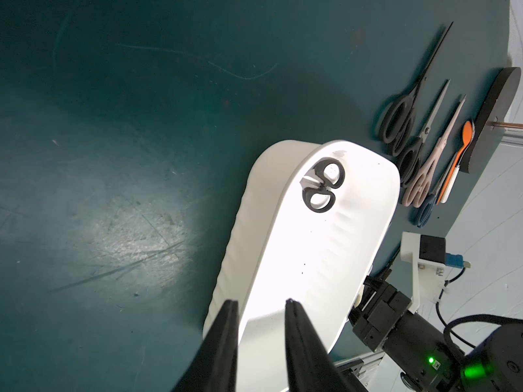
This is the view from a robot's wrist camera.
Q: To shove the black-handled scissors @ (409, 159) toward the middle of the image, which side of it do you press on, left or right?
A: Right
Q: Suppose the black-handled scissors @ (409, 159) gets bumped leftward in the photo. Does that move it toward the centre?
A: Yes
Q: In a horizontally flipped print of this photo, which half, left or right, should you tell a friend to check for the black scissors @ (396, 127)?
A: Left
